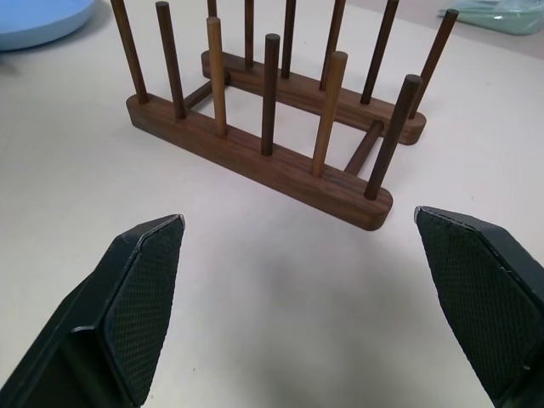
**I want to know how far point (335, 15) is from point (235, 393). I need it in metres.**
0.24 metres

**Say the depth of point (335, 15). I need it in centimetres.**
24 centimetres

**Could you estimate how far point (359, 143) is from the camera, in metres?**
0.26 metres

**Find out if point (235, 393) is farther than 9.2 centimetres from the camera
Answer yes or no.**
yes

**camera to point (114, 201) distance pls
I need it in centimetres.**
21 centimetres

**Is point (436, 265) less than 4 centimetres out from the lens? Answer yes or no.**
no

